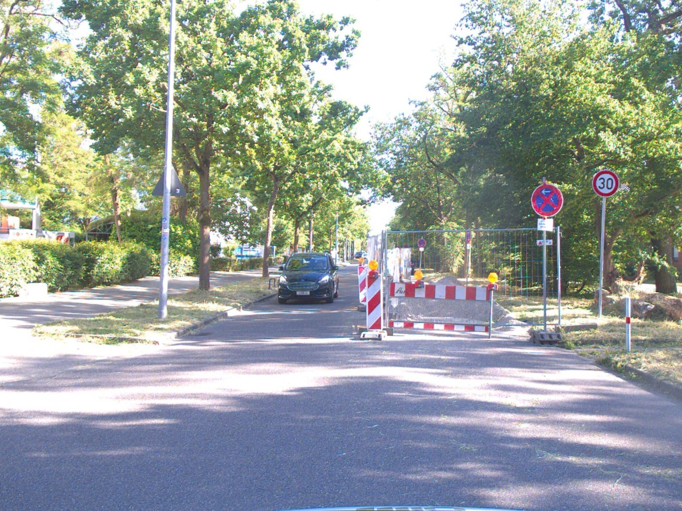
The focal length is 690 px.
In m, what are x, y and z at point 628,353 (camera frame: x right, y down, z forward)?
(4.35, 1.41, 10.23)

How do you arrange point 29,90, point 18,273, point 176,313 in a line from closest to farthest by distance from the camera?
1. point 176,313
2. point 18,273
3. point 29,90

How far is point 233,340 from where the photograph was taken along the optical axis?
13384 mm

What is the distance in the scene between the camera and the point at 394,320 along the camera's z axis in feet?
54.7

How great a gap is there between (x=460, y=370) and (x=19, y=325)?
368 inches

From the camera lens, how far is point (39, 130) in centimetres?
2608

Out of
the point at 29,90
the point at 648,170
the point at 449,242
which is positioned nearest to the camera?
the point at 648,170

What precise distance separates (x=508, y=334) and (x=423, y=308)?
15.0 feet

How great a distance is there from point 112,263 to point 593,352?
20270 millimetres

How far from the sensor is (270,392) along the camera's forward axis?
26.3 ft

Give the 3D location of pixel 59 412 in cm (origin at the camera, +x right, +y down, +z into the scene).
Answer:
(-286, 153, 718)

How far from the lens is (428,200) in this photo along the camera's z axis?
58.2 m

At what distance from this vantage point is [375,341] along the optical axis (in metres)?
12.4

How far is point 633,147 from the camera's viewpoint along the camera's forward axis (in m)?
20.0

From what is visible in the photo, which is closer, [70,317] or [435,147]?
[70,317]

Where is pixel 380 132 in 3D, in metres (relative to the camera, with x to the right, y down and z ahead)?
(3.21, -9.44, 55.32)

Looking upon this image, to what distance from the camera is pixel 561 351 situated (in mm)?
11629

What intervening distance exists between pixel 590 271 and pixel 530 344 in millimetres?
16036

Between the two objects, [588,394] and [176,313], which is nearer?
[588,394]

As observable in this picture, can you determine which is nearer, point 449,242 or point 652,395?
point 652,395

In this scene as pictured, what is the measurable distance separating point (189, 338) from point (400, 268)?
2900cm

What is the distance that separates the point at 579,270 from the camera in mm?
24423

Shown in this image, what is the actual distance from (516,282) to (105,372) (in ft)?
68.2
